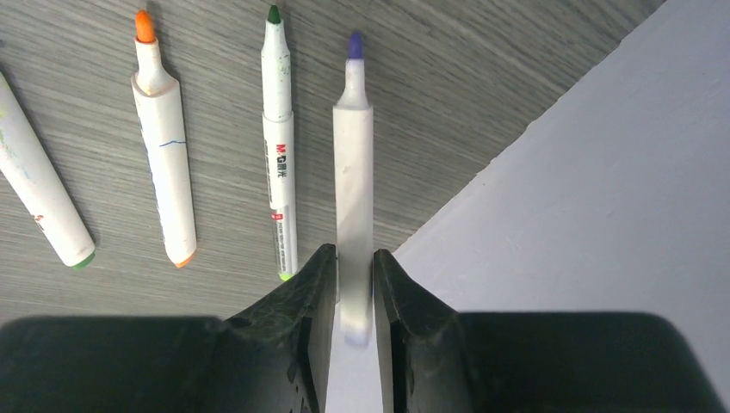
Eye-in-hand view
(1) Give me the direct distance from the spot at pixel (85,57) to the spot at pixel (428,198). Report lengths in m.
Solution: 0.131
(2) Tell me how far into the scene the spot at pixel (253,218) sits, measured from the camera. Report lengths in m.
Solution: 0.166
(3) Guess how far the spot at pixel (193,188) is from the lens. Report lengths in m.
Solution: 0.148
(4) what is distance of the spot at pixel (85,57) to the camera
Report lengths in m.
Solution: 0.104
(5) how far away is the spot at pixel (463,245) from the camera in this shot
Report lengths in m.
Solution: 0.182
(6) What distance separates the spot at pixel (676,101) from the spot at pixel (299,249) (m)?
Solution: 0.160
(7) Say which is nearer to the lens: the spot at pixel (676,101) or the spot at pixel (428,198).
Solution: spot at pixel (676,101)
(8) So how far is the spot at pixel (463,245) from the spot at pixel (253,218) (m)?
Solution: 0.100
